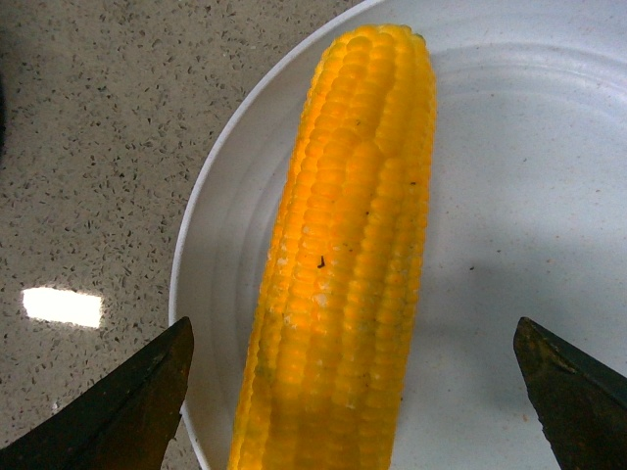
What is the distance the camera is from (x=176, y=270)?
0.420 feet

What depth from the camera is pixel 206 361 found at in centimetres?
13.5

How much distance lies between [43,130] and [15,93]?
0.076 feet

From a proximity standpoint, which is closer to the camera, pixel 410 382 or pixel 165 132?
pixel 410 382

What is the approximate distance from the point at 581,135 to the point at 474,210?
0.044 metres

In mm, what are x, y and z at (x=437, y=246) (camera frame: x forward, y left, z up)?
(139, -44, -2)

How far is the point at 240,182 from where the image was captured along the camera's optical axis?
0.133m

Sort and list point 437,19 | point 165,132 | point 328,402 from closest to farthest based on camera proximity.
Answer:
1. point 328,402
2. point 437,19
3. point 165,132

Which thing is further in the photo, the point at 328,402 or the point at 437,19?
the point at 437,19

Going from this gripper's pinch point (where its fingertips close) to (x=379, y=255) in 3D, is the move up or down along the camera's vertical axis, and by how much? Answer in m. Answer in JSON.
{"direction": "up", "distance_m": 0.019}

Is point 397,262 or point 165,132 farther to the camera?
point 165,132

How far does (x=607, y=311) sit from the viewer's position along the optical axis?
5.18 inches

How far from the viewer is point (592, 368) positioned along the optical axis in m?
0.079

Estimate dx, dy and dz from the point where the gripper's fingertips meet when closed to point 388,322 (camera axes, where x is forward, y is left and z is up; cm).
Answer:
(0.0, -1.1, 0.1)

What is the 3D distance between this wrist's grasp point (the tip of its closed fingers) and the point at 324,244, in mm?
22

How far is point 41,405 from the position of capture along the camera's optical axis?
0.169m

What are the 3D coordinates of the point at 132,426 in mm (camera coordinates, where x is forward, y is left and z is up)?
(73, 34, -36)

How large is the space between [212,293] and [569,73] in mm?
144

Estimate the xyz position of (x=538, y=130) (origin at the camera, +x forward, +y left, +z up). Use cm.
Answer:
(13.6, -7.9, 3.8)

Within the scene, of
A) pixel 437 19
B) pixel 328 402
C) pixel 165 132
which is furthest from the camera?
pixel 165 132

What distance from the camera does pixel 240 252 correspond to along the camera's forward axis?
5.57 inches

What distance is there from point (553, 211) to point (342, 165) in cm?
8.3

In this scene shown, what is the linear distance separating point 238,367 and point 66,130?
0.423 feet

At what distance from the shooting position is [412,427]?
139mm

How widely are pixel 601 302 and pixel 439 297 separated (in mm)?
54

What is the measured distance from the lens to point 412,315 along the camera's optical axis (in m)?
0.108

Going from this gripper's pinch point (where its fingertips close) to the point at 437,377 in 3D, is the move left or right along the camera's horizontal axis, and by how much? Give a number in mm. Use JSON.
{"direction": "right", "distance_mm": 36}
